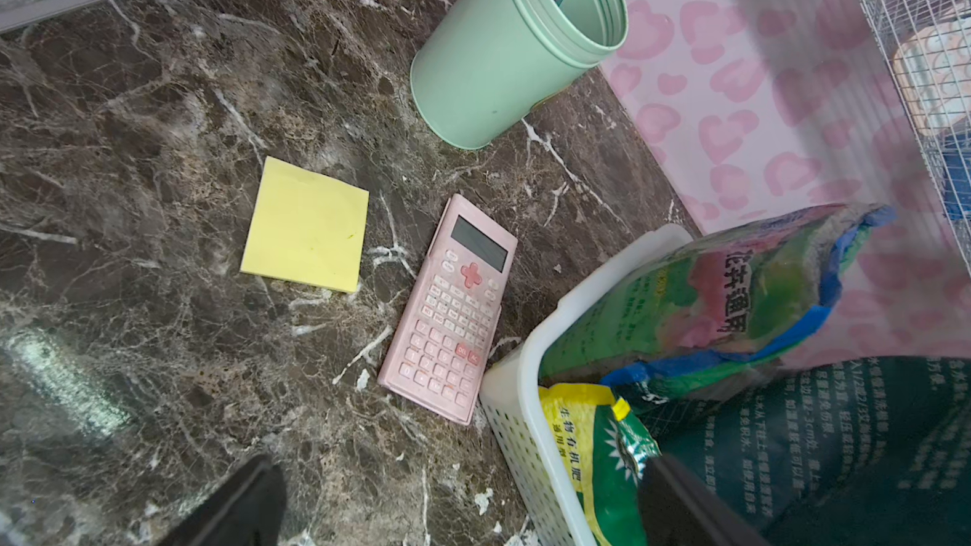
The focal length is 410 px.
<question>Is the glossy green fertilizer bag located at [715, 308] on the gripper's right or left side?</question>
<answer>right</answer>
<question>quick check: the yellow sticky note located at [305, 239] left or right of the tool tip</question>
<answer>left</answer>
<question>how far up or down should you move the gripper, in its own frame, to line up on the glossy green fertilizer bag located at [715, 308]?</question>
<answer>down: 45 mm</answer>
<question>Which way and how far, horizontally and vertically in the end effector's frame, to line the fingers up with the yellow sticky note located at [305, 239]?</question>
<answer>left: 109 mm; down: 40 mm</answer>
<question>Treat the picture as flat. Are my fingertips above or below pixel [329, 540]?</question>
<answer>above</answer>
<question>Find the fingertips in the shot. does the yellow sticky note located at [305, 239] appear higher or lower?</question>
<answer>higher</answer>
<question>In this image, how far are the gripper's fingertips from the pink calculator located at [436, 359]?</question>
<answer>220 mm</answer>
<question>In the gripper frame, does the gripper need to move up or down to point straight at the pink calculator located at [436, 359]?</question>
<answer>down</answer>
